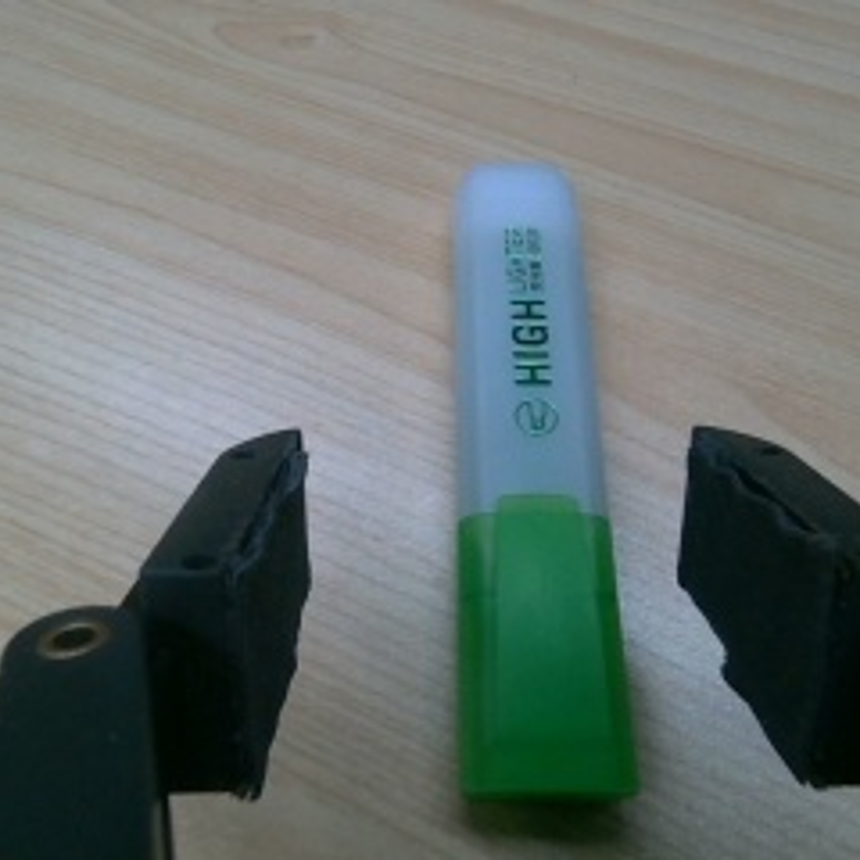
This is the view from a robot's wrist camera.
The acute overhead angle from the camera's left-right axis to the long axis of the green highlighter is 89 degrees.
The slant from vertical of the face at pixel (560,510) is 86 degrees.
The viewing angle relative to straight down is 31 degrees.
